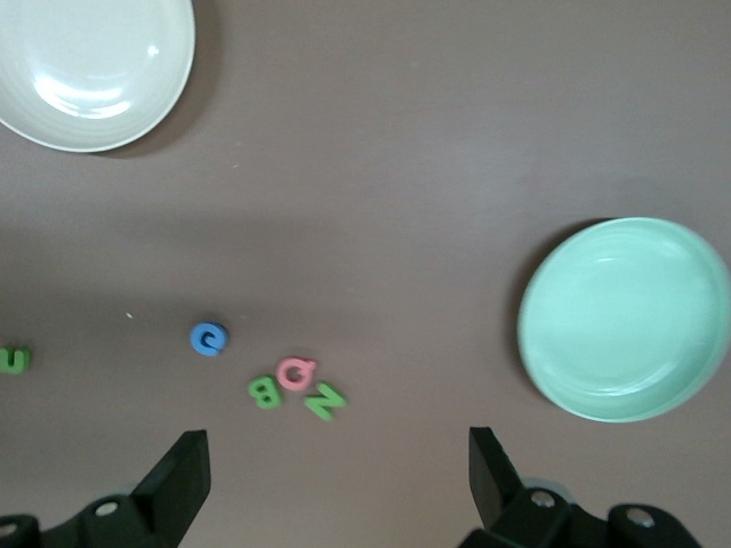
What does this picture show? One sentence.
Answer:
It's a top-down view of a grey-brown surface with two dishes, some colorful toy letters and a black gripper at the bottom.
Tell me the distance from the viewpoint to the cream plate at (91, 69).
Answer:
~0.375 meters
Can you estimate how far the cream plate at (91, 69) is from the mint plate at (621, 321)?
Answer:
~0.538 meters
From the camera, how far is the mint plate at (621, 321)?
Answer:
~0.432 meters
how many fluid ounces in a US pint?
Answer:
16 fluid ounces
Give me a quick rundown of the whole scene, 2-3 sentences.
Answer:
Two round dishes, one white and one mint green, sit on a plain grey-brown surface. A few small colorful letters in green, blue and pink are scattered on the left side. Black gripper fingers come in from the bottom edge.
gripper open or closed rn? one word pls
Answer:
Open
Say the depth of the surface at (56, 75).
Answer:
~0.375 meters
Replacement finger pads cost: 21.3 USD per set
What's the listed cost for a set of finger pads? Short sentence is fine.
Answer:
A set of finger pads costs 21.3 USD.
